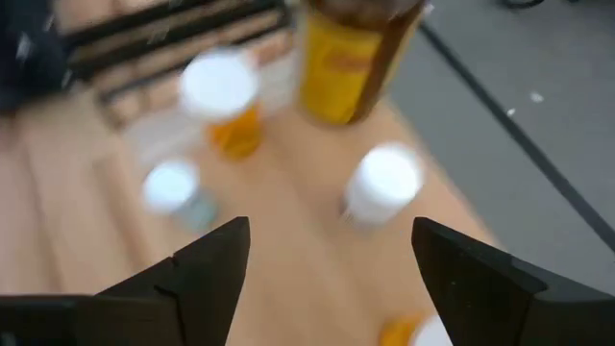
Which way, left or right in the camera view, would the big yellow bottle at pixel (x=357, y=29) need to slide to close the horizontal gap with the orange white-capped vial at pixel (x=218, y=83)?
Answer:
left
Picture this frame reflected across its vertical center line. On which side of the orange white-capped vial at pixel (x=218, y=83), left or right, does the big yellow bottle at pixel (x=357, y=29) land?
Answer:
left
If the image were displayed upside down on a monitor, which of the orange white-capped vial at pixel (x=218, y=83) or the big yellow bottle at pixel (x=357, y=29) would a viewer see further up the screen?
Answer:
the orange white-capped vial
